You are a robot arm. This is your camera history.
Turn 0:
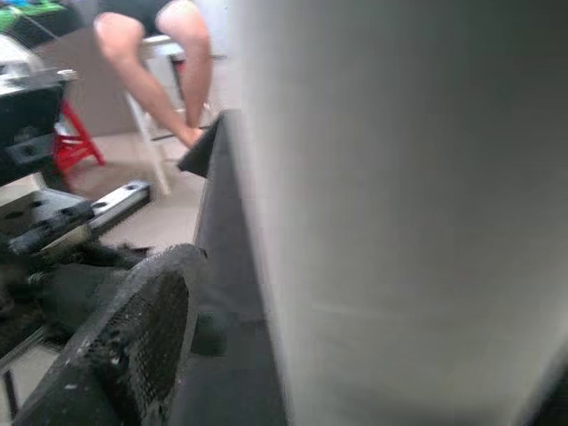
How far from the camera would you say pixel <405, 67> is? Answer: 62 mm.
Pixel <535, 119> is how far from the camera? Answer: 60 mm.
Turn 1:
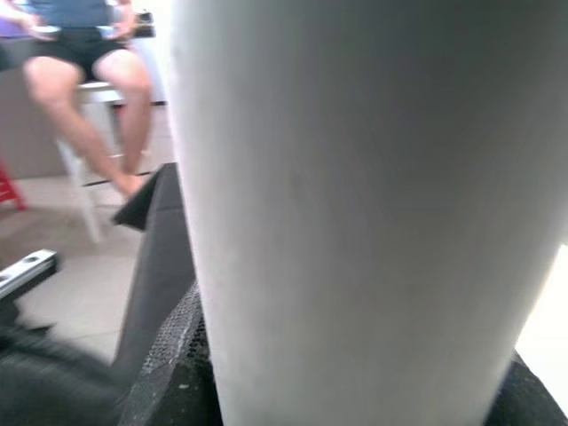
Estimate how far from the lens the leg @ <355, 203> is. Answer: 48 mm.
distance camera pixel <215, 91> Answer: 47 mm.
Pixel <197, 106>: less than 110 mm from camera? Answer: Yes.
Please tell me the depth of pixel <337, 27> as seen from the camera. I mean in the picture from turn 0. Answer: 63 mm.
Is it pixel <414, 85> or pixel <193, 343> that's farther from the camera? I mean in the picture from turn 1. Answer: Pixel <193, 343>.
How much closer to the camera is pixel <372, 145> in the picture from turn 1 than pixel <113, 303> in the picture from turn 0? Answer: 24 mm.
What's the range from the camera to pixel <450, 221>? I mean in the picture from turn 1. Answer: 49 mm.
